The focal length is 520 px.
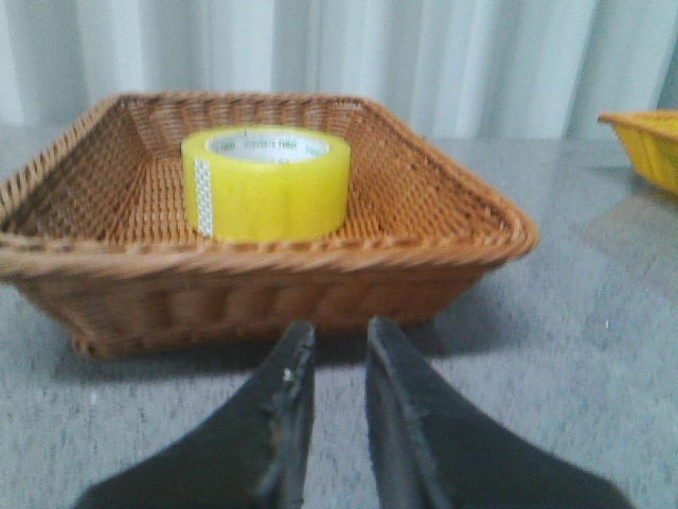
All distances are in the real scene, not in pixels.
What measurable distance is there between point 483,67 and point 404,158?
36.8cm

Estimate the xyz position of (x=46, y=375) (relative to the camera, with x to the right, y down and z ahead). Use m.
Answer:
(-0.125, 0.060, 0.224)

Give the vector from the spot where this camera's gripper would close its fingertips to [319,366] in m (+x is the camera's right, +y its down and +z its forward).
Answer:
(-0.009, 0.028, 0.123)

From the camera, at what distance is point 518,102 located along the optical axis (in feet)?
2.417

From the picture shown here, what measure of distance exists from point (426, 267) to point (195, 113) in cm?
33.3

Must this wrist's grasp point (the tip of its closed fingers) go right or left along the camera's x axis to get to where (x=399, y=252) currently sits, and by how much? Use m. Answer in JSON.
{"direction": "right", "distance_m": 0.024}

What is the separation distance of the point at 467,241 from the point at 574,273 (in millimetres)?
159

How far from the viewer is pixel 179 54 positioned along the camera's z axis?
2.017 feet

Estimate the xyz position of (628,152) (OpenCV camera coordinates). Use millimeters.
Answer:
(280, -79, 511)

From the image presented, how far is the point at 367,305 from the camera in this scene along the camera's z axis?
239mm

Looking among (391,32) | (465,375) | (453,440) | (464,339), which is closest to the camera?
(453,440)

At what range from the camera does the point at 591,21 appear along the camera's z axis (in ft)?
2.216

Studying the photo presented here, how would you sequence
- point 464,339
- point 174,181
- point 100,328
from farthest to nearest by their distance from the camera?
1. point 174,181
2. point 464,339
3. point 100,328

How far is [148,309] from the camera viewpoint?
0.688 ft

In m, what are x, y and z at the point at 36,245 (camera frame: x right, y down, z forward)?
(-0.108, 0.004, 0.188)

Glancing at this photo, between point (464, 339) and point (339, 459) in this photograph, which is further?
point (464, 339)

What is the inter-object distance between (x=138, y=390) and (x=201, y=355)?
3.2 cm

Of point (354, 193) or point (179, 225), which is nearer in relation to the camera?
point (179, 225)

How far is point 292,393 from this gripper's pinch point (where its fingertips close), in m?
0.038

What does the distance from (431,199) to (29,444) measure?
235 mm

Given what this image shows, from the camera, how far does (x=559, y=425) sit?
0.218 metres

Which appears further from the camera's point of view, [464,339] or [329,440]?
[464,339]

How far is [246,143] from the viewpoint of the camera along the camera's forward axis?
1.221 feet

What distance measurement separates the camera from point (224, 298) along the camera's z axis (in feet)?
0.701

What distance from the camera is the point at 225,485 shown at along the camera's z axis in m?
0.054

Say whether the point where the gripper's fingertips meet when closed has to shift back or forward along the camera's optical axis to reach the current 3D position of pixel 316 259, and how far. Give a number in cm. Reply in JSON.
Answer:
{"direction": "forward", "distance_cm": 8.4}

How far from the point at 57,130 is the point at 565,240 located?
53.3cm
